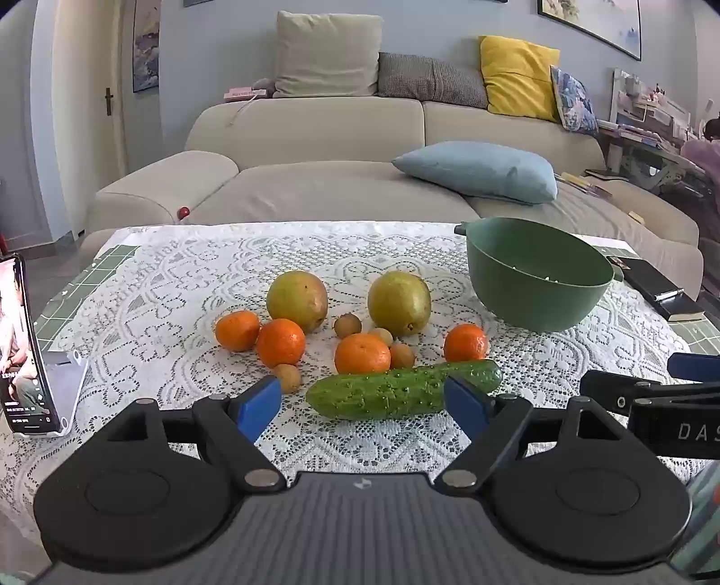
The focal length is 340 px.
Query: What's the z-distance of the cucumber @ (400, 389) from the camera?
Result: ~24.1 cm.
Query: What's the z-distance of the spot at (204, 289) from the camera?
Result: ~41.8 cm.
Query: What's the z-distance of the spot at (276, 171) from the camera?
Result: ~97.6 cm.
Query: What's the z-distance of the spot at (598, 264) from the camera?
Result: ~36.0 cm.
Query: What's the z-distance of the spot at (281, 67) from the camera?
Result: ~112.8 cm.
Query: What's the z-distance of the spot at (438, 208) from the camera?
Result: ~74.5 cm.
